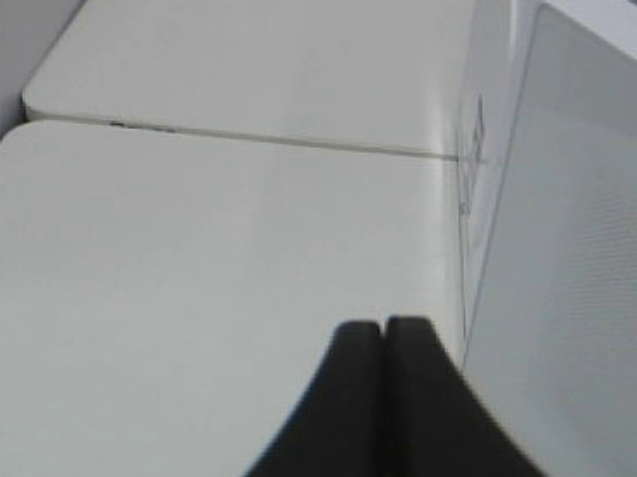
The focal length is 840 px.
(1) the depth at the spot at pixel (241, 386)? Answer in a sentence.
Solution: By my estimate, the spot at pixel (241, 386) is 49.1 cm from the camera.
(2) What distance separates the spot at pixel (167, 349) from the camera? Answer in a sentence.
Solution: From where the picture was taken, the spot at pixel (167, 349) is about 51.2 cm away.
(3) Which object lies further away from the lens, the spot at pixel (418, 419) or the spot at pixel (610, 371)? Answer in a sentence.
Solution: Measured from the camera, the farther of the spot at pixel (418, 419) and the spot at pixel (610, 371) is the spot at pixel (610, 371).
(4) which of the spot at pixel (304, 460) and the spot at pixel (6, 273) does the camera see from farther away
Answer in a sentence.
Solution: As for the spot at pixel (304, 460) and the spot at pixel (6, 273), the farther away is the spot at pixel (6, 273).
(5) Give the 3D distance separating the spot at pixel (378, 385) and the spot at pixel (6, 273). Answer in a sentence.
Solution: A straight line from the spot at pixel (378, 385) to the spot at pixel (6, 273) would be 50.0 cm long.
